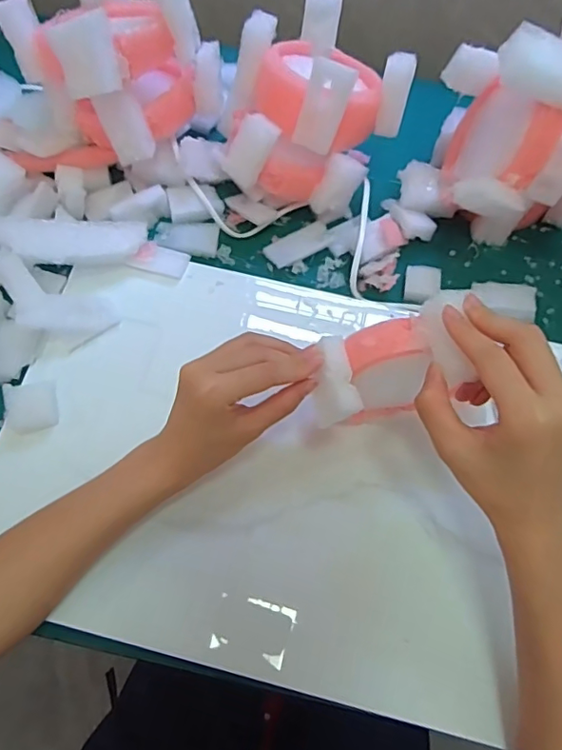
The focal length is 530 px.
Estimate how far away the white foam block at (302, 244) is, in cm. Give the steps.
Endpoints: (267, 260), (332, 230)
Real size ~ 6.2 cm
Size in the image = sqrt((332 - 267)**2 + (260 - 230)**2) = 72 px
Distance from the camera = focal length * real size / size in the image = 530 * 6.2 / 72 = 45.6 cm
